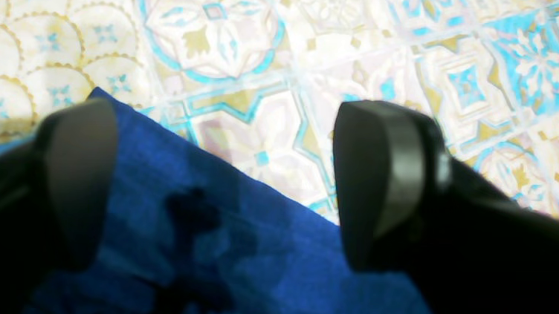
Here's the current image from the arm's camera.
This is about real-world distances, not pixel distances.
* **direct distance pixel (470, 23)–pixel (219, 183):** 0.255 m.
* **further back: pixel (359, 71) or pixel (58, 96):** Pixel (359, 71).
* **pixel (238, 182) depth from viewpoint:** 0.207 m.
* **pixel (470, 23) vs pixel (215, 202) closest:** Pixel (215, 202).
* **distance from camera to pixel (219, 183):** 0.202 m.
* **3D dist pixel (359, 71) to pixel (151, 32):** 0.134 m.
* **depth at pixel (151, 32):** 0.211 m.
